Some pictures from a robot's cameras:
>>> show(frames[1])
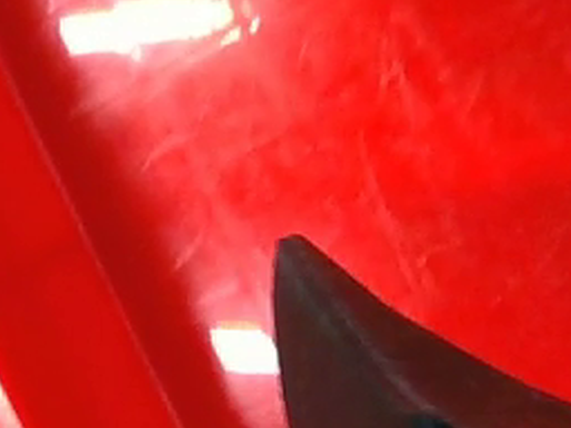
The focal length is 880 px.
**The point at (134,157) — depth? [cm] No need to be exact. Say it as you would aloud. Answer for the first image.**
Thirty centimetres

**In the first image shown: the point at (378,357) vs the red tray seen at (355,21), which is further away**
The red tray seen at (355,21)

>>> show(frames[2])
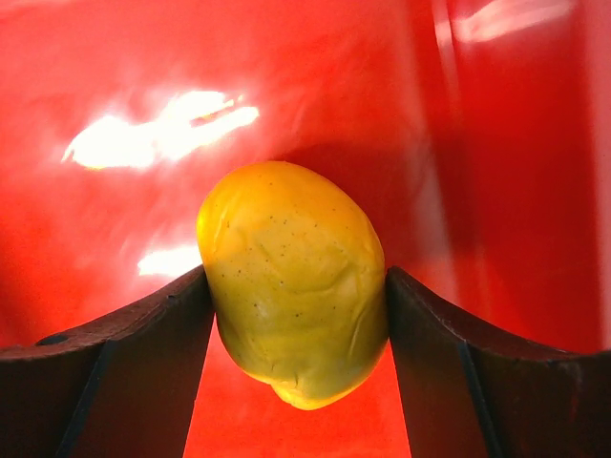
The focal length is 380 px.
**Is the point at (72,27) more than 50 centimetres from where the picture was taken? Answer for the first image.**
No

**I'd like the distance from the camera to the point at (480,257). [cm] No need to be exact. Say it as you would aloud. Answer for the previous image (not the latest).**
Twenty-nine centimetres

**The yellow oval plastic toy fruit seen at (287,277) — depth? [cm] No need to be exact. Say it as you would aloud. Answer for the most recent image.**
Eleven centimetres

